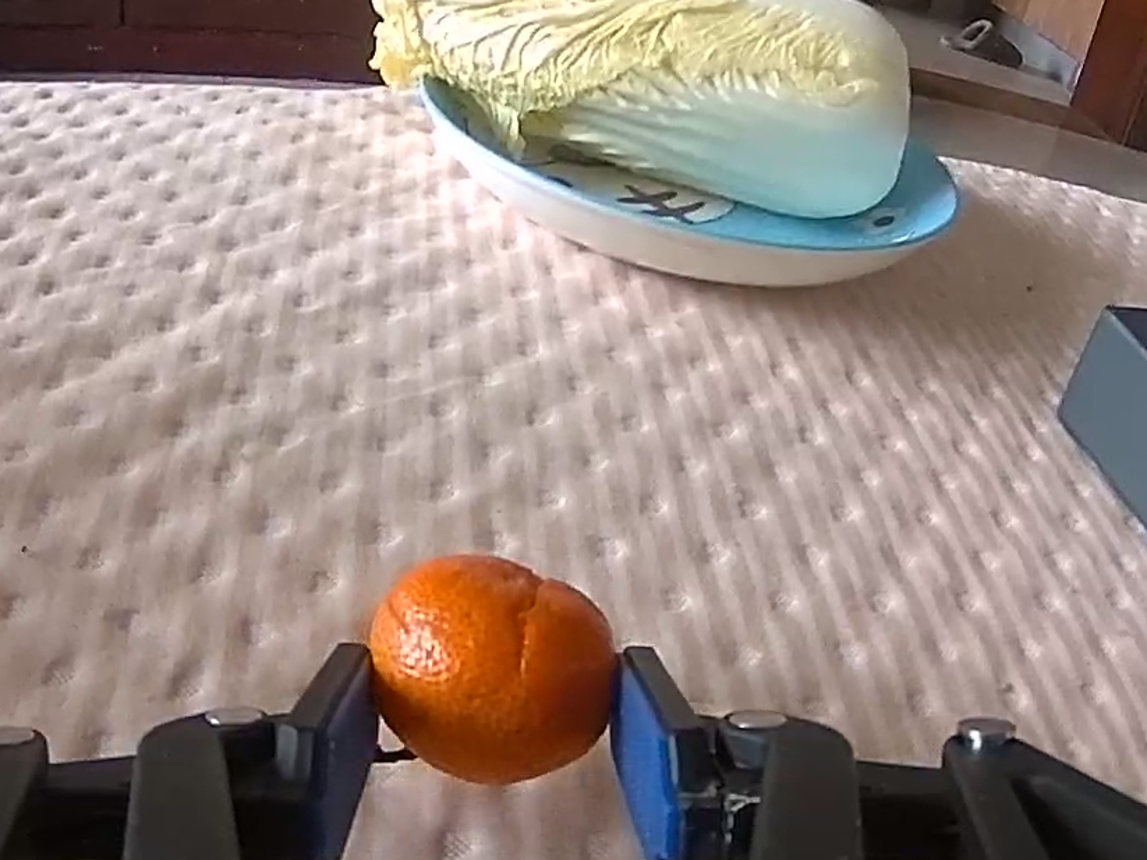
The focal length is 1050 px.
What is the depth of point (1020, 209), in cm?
44.7
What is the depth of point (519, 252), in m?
0.34
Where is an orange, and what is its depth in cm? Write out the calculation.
Pixel: (495, 664)
Endpoints: (447, 773), (531, 571)
Size in the image = √((531 − 447)² + (773 − 571)²) = 219 px
Actual size ≈ 3.1 cm
Depth = focal length × actual size ÷ size in the image = 1050 × 3.1 ÷ 219 = 14.9 cm
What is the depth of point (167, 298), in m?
0.29
